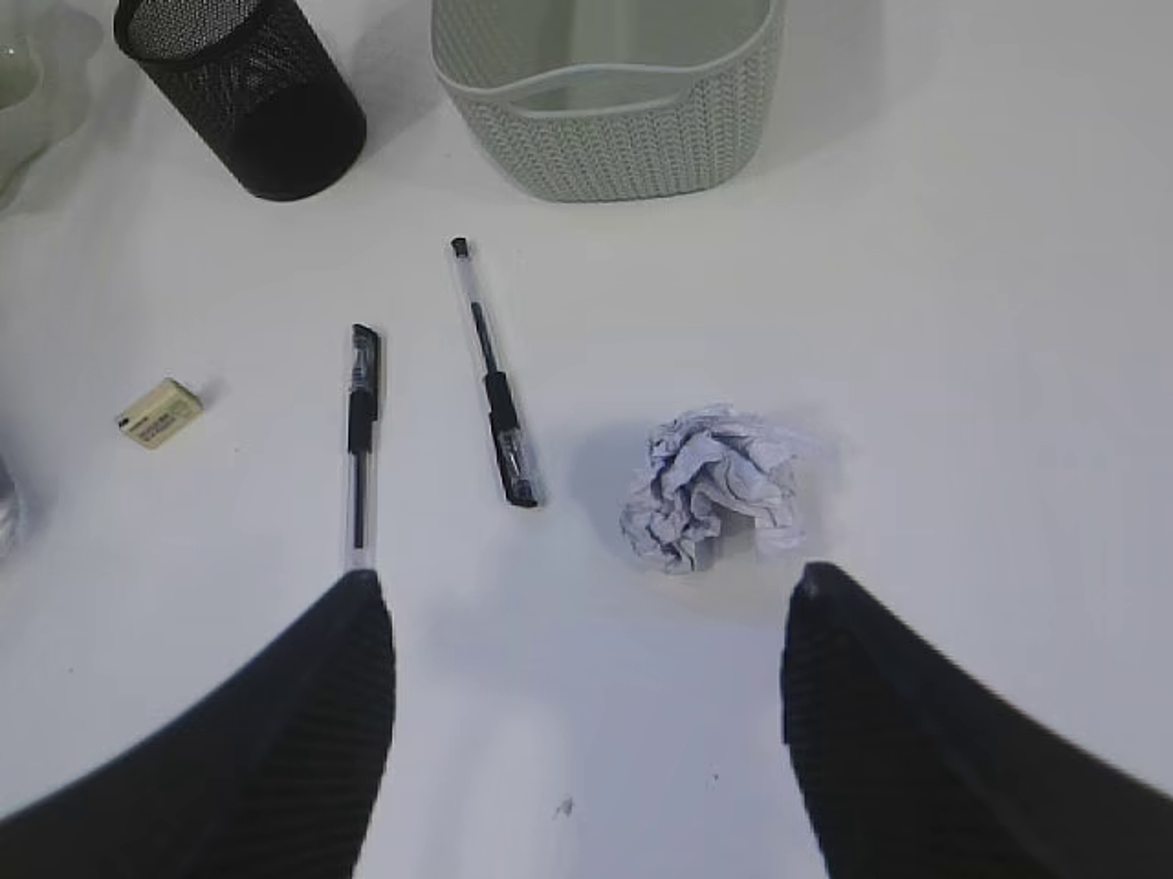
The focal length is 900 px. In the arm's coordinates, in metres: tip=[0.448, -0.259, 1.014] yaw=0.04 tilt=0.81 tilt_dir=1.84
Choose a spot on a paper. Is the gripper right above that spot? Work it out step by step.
Paper: pixel (719, 484)
Spot straight below the gripper: (714, 683)
Offset right in the picture ≈ 0.009 m
Offset up in the picture ≈ 0.068 m
Picture right, in the arm's axes = (cos(yaw), sin(yaw)) = (cos(0.04), sin(0.04)) = (0.999, 0.040)
Picture up, in the arm's axes = (-sin(yaw), cos(yaw)) = (-0.040, 0.999)
Move = offset right * picture right + offset up * picture up = 0.009 * (0.999, 0.040) + 0.068 * (-0.040, 0.999) = (0.006, 0.068) m
Target = tip + move = (0.448, -0.259) + (0.006, 0.068) = (0.454, -0.191) m
Distance to move = sqrt(0.006^2 + 0.068^2) = 0.068 m
Lined up (within 0.02 m)? 0.068 >= 0.02, so no
